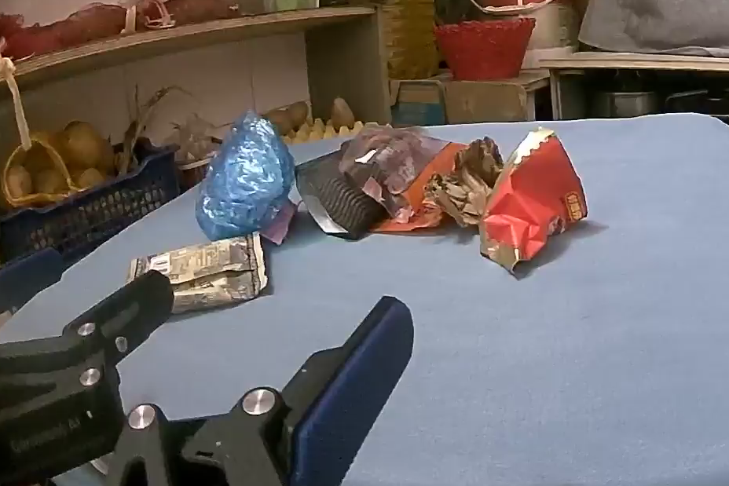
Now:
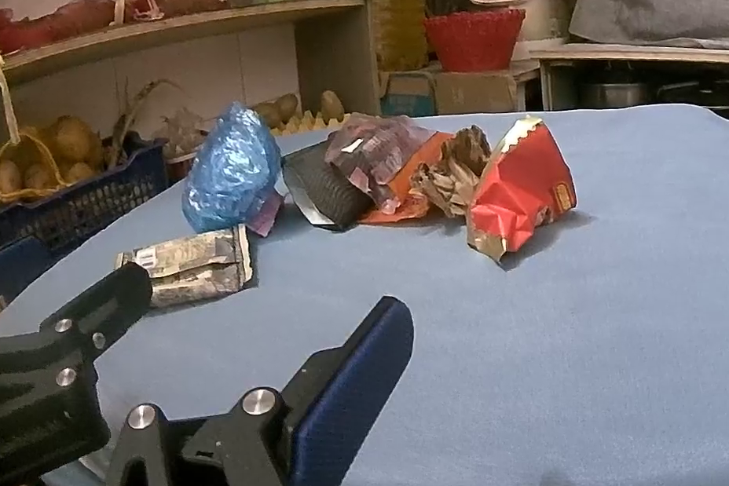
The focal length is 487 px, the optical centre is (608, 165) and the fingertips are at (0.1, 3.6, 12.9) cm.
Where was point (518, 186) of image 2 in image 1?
[530, 197]
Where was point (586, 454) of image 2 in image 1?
[596, 456]
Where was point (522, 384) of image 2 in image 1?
[534, 387]
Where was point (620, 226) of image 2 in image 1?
[631, 234]
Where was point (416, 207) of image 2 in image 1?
[429, 216]
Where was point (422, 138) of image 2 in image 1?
[435, 148]
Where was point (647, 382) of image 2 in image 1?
[658, 387]
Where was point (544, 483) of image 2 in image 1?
[555, 485]
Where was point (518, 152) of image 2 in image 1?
[530, 163]
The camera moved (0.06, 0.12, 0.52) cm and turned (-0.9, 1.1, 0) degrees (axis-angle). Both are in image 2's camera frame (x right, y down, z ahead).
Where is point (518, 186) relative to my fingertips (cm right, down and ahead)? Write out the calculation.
Same point in image 1: (530, 197)
Lens distortion: small
With the camera's turn undone = (530, 197) rotated by (0.9, -1.1, 0) degrees = (520, 189)
Shift in y = 189 - 186 = 3 px, too small to triangulate
Depth: about 29.9 cm
Right of the camera = (x - centre x) * depth / focal length = (518 - 608) * 29.9 / 487 = -5.5 cm
Down from the camera = (y - centre y) * depth / focal length = (186 - 165) * 29.9 / 487 = 1.3 cm
From the fingertips = (right, down, depth) - fingertips = (-5.5, 1.3, 29.9) - (0.1, 3.6, 12.9) = (-5.6, -2.3, 17.0) cm
Between the fingers? no
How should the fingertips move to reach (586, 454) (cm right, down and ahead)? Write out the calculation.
Same point in image 1: (596, 456)
Lens distortion: too large to triangulate
Depth: about 15.0 cm
Right of the camera: about -0.8 cm
Down from the camera: about 10.2 cm
From the fingertips = (right, down, depth) - fingertips = (-0.8, 10.2, 15.0) - (0.1, 3.6, 12.9) = (-0.9, 6.6, 2.1) cm
Between the fingers? no
